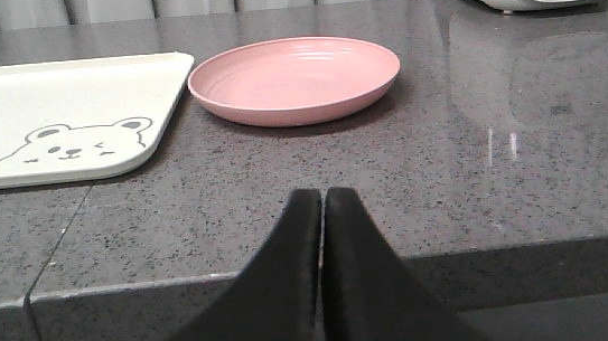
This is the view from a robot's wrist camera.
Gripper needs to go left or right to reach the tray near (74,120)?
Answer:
Left
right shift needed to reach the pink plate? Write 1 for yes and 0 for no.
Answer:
0
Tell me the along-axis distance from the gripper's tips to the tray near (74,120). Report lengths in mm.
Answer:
About 359 mm
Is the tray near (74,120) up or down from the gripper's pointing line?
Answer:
Down
